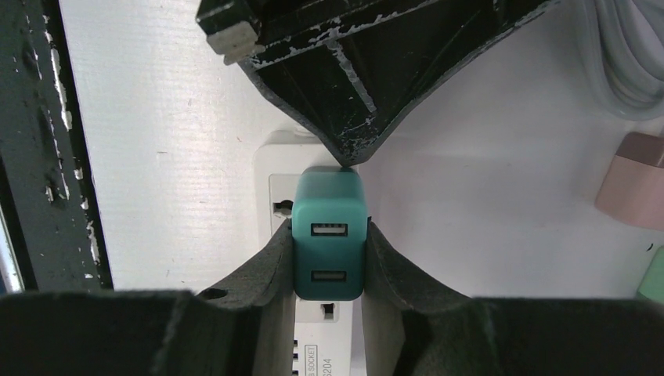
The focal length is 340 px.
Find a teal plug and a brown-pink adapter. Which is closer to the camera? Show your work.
Teal plug: at (330, 213), depth ≈ 11.1 cm
Brown-pink adapter: at (630, 196), depth ≈ 17.0 cm
Depths: 11.1 < 17.0
Closer: teal plug
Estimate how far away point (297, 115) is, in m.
0.111
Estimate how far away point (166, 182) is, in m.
0.187
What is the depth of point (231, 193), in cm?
18.9
